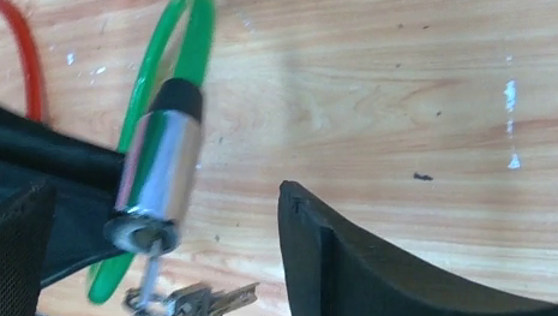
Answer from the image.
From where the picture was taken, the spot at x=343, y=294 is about 9.1cm away.
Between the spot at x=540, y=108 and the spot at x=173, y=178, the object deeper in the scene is the spot at x=540, y=108.
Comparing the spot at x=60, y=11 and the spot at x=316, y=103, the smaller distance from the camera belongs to the spot at x=316, y=103.
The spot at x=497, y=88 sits 27.4cm from the camera.
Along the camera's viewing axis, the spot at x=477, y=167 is 27.9cm out.
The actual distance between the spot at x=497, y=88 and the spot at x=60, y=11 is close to 34.9cm.
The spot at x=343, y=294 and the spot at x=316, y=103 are 23.3cm apart.
